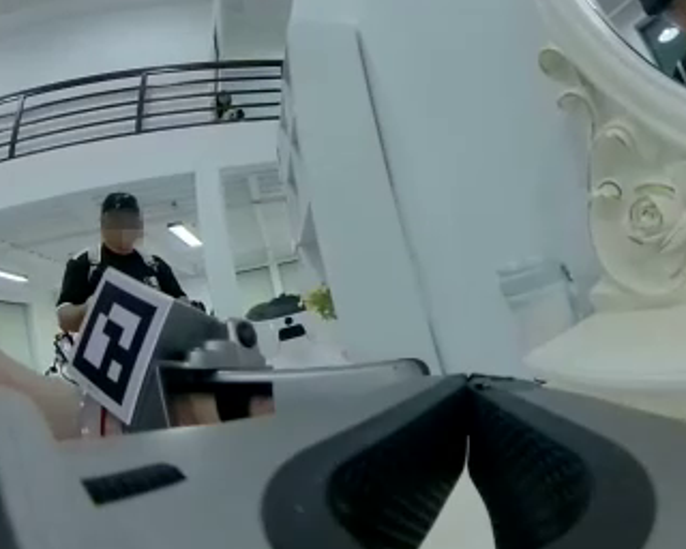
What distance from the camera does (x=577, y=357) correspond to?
0.758 ft

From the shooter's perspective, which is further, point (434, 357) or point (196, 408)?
point (434, 357)

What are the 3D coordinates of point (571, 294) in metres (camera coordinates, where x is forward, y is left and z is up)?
(0.337, -0.277, -0.036)

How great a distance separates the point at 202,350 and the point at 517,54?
1.732ft

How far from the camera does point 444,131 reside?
621 millimetres

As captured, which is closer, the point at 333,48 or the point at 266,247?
the point at 333,48

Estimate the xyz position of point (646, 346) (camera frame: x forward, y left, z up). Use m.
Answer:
(0.182, -0.229, -0.071)

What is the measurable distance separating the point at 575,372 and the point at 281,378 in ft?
0.695

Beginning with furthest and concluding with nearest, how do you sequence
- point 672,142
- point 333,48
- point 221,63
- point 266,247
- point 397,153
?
point 266,247, point 221,63, point 333,48, point 397,153, point 672,142

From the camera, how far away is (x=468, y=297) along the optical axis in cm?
69.0

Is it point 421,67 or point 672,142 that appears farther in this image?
point 421,67

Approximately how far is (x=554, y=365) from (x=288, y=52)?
3.817 feet

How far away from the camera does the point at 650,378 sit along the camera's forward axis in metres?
0.144

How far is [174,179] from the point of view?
2995mm

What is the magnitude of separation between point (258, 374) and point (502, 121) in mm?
503

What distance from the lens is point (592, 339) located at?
25.1cm

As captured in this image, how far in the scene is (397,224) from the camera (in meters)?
0.949

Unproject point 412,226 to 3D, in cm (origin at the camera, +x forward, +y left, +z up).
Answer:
(88.4, -18.9, 13.2)

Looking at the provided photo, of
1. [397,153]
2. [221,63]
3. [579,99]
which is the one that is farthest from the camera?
[221,63]

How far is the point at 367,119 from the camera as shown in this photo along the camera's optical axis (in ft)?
3.208

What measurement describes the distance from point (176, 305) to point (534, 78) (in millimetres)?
493

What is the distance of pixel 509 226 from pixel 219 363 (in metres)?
0.483

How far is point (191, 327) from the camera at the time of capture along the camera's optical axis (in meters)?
0.191
